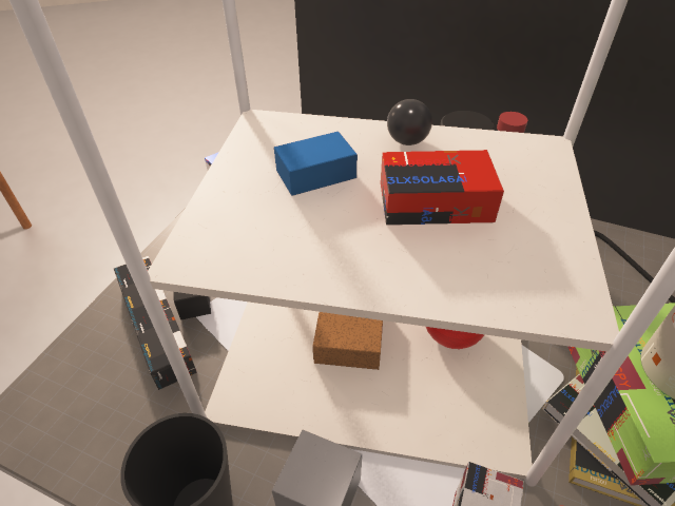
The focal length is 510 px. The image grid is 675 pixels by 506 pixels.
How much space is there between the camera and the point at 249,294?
0.364 metres

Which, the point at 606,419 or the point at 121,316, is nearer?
the point at 606,419

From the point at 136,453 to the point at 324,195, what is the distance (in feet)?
0.867

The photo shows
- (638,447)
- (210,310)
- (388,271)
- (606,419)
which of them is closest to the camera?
(388,271)

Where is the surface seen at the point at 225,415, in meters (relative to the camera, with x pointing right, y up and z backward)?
(-0.118, -0.171, -0.534)

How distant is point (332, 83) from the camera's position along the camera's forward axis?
102.4 centimetres

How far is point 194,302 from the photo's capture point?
2.017 ft

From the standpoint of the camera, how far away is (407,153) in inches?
16.80

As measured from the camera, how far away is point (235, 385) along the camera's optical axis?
1.835ft

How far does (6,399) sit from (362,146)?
0.474m

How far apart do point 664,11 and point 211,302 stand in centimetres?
75.2

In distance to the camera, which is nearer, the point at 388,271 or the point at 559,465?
the point at 388,271

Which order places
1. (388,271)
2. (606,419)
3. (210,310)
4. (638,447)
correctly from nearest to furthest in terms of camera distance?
(388,271) < (638,447) < (606,419) < (210,310)

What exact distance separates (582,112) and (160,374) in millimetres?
502

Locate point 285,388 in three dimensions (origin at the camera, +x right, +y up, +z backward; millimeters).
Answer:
(-57, -148, -556)

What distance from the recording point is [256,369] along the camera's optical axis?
1.881 feet

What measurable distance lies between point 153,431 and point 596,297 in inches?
14.29

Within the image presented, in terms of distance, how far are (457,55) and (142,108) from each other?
1.738 meters

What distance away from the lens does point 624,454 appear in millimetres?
465

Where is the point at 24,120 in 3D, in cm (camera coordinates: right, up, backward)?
(-133.0, 56.3, -216.4)

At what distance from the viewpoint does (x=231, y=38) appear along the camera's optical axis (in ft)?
1.600

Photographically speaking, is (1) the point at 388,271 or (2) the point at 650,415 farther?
(2) the point at 650,415

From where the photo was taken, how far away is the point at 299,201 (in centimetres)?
43.6
